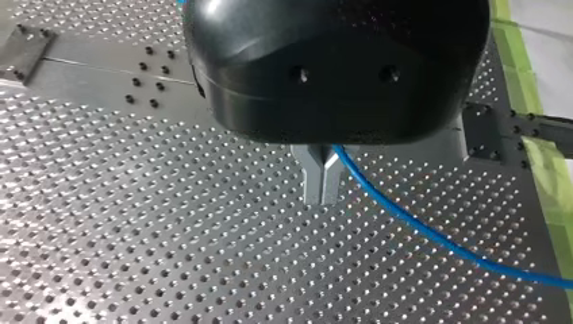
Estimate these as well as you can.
**Estimate the camera's range to the point at 556,170. I need it in centimeters. Digits only.**
55.5

**Give me the range from the camera to the point at 534,103. I need it in centimeters. Digits only.**
62.4

**How far away from the viewer does the point at 356,207 sit? I need it in centimeters. Digits only.**
48.9

**What's the depth of the point at 245,239 in this frame? I need it in centimeters. Digits only.**
45.1

